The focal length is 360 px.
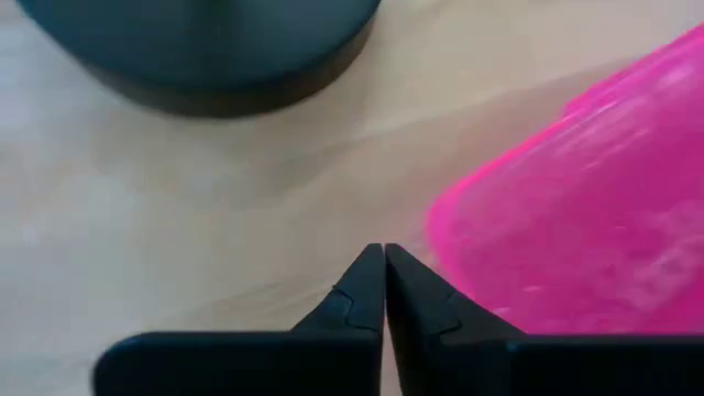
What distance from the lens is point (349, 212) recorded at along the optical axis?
16.2 centimetres

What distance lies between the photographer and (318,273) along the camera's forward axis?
155 mm

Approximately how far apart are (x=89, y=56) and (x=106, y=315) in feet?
0.324

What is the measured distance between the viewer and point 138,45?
13.4 centimetres

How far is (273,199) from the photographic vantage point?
0.158 metres

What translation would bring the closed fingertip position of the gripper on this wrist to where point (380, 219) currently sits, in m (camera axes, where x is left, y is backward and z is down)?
(-0.002, -0.054, -0.011)

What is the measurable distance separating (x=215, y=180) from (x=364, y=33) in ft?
0.324

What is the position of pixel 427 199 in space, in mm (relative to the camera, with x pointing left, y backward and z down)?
(-35, -169, -1)

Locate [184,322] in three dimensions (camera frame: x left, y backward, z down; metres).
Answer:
(0.069, -0.143, 0.049)

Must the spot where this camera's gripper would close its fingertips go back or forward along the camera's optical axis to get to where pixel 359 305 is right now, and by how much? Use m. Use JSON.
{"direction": "back", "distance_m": 0.042}

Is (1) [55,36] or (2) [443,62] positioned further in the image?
(2) [443,62]

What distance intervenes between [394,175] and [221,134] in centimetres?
8.1

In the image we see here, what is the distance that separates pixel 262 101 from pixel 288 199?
0.044 metres

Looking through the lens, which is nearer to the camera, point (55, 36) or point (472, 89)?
point (55, 36)

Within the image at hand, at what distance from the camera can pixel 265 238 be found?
0.155 m

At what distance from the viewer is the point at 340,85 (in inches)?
6.82

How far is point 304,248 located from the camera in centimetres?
15.6

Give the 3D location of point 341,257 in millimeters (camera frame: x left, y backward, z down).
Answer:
(6, -158, 25)

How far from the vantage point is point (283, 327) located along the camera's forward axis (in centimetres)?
14.9

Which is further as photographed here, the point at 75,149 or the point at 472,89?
the point at 472,89

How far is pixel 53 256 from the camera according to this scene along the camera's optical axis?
0.139 metres

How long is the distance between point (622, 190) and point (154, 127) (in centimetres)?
21.7

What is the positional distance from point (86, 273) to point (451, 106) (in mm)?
179

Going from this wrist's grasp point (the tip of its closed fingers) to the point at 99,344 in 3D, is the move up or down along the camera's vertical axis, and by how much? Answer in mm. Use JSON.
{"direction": "down", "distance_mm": 37}

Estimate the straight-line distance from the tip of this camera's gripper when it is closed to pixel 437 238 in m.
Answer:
0.061
